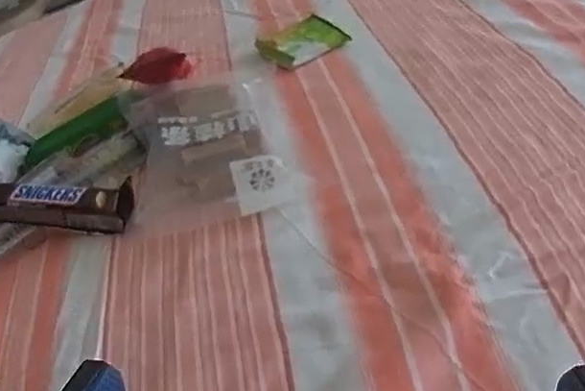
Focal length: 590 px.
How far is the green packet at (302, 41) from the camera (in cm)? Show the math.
Actual span ≈ 5.8 cm
Opposite edges: (265, 58), (336, 27)
Span in the image = √((336 − 265)² + (58 − 27)²) = 77 px
Depth = focal length × actual span / span in the image = 590 × 5.8 / 77 = 44.4 cm
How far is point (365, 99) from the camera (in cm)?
35.9
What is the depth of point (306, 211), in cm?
29.0
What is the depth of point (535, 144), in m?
0.297
